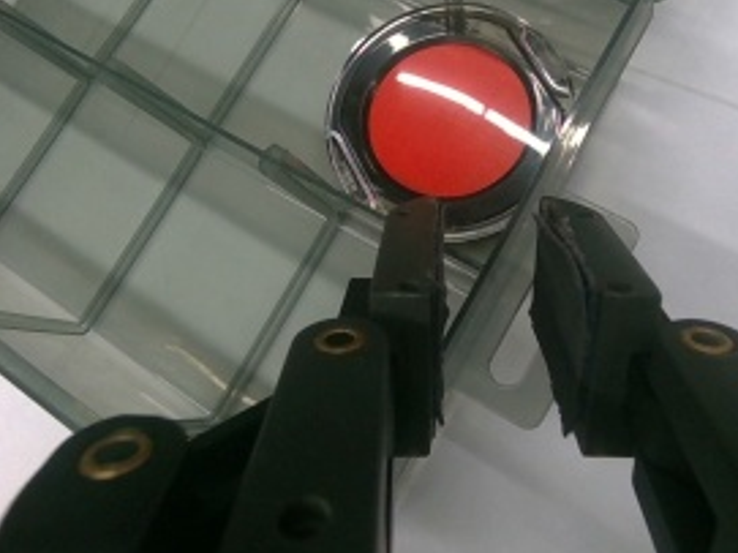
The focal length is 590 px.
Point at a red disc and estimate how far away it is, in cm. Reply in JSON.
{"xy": [450, 113], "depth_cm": 14.2}
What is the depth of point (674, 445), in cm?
6.2
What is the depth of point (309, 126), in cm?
16.1
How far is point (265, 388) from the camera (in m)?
0.147
